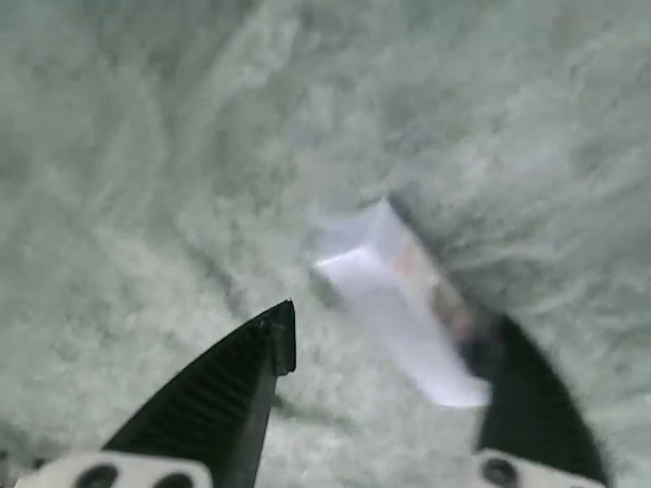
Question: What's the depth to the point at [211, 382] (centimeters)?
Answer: 9.8 centimeters.

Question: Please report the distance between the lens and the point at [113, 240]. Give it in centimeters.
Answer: 12.8 centimeters.

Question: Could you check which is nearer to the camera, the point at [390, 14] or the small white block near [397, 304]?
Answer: The point at [390, 14].

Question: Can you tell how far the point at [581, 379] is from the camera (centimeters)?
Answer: 13.5 centimeters.

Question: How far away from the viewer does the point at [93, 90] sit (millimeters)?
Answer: 100 millimeters.

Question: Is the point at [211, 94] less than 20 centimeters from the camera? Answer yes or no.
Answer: Yes.

